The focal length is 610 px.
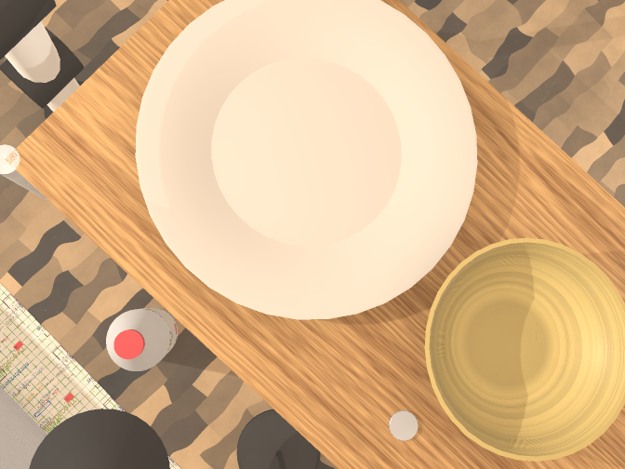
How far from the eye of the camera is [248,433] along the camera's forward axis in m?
0.816

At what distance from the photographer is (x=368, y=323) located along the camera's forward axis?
17.09 inches

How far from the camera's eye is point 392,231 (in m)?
0.435

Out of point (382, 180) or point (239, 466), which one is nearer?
point (382, 180)

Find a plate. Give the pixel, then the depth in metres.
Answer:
(306,154), 0.436 metres

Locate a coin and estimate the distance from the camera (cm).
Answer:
(403, 425), 42.8 cm

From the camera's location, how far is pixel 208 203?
1.371 feet

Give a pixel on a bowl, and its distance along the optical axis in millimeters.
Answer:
(530, 349), 446 millimeters

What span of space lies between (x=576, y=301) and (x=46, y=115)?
2.260ft

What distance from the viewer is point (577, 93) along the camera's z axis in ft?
3.152

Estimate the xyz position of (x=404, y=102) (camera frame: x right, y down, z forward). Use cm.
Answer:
(6.6, -9.6, 44.7)

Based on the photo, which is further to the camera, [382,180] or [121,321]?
[121,321]

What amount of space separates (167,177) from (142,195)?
25 millimetres

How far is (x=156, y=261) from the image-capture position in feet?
1.366

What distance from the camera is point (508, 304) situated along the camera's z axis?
447 mm

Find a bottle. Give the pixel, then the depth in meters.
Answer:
[141, 338], 0.615 meters

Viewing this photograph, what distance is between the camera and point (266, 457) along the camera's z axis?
2.678 ft

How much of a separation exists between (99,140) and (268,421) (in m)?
0.521

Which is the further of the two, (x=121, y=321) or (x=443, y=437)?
(x=121, y=321)

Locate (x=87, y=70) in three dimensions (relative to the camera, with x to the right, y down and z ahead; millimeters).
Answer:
(-322, -235, 852)
